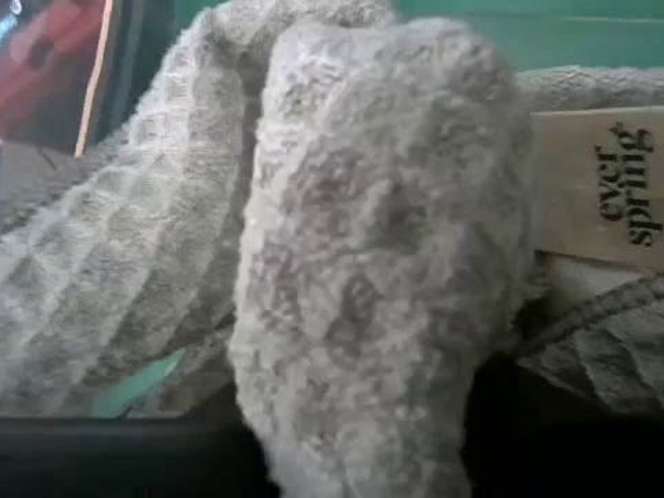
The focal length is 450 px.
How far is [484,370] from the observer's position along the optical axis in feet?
0.238

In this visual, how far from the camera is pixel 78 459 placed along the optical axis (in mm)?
35

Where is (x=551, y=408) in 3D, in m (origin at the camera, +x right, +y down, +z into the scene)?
(0.029, 0.021, 0.060)

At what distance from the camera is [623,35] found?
0.492 ft

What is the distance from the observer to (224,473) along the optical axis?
0.039m

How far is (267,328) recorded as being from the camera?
0.060 m

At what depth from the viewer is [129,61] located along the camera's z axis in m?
0.201

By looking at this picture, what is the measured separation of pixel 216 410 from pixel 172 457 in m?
0.025

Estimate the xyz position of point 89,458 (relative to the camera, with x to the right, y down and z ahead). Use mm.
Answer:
(-20, 17, 35)

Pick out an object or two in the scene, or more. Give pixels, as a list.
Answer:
- whitish waffle-weave towel (375,208)
- sewn label (624,180)

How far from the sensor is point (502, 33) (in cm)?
16.0

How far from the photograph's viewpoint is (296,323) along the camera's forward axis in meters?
0.061
